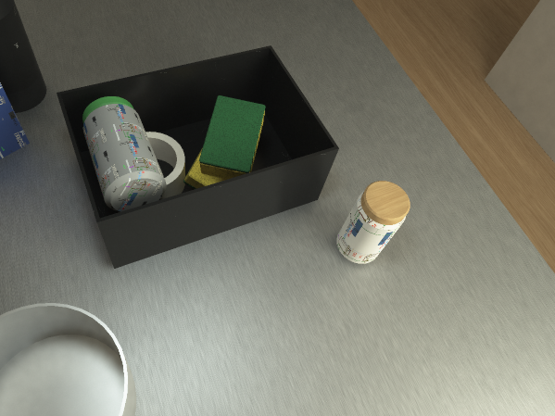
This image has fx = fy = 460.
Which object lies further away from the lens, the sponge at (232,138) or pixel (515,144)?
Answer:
Pixel (515,144) is more distant.
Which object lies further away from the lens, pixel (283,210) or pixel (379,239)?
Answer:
Pixel (283,210) is more distant.
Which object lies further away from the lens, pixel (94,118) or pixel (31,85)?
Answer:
Pixel (31,85) is more distant.
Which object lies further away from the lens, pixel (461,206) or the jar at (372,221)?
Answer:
Pixel (461,206) is more distant.
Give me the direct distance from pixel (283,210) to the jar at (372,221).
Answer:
The distance is about 15.2 centimeters.
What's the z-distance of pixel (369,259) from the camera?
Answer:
The depth is 61.7 centimeters.
